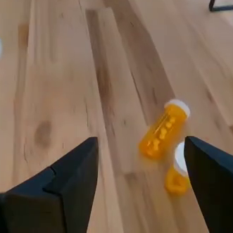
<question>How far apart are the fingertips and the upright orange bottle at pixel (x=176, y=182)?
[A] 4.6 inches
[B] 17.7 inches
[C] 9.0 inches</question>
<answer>A</answer>
